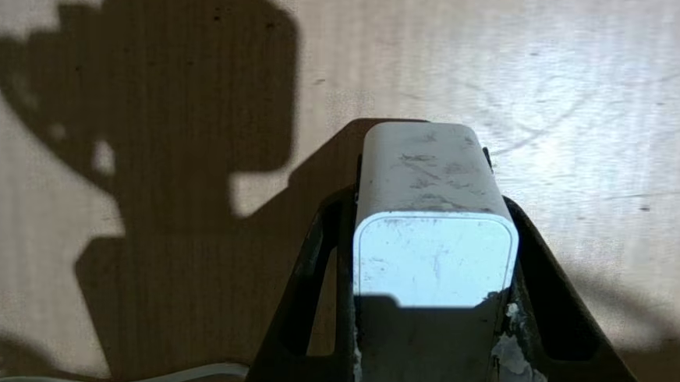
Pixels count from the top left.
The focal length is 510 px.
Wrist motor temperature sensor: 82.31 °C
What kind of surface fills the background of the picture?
It is a light brown surface with a wood-like grain.
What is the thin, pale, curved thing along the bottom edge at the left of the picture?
A white cable
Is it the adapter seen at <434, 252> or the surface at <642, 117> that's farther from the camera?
the surface at <642, 117>
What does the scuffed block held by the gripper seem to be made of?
White plastic
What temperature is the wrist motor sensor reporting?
82.31 °C
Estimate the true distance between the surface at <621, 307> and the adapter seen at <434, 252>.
about 8.6 cm
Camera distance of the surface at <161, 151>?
about 13.9 cm
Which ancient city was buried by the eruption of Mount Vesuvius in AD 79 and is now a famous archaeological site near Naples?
The city was Pompeii.
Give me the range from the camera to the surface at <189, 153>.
about 13.9 cm
